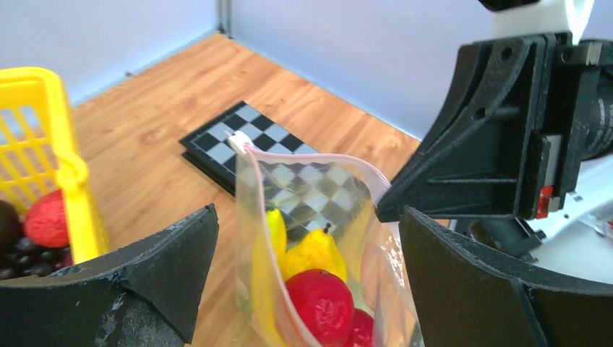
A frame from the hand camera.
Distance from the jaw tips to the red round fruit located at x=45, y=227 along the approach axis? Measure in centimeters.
Looks like 9.4 cm.
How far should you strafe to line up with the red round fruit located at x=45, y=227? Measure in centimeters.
That's 30.2 cm to the left.
